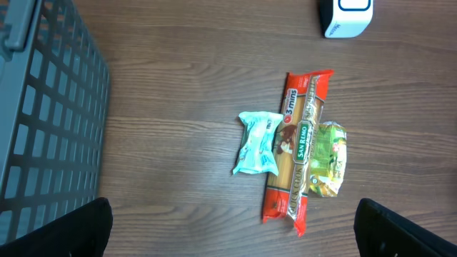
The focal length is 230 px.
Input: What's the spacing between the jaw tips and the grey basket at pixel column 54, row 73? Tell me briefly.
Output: Straight-line range from the fingertips to the grey basket at pixel column 54, row 73: 10.6 in.
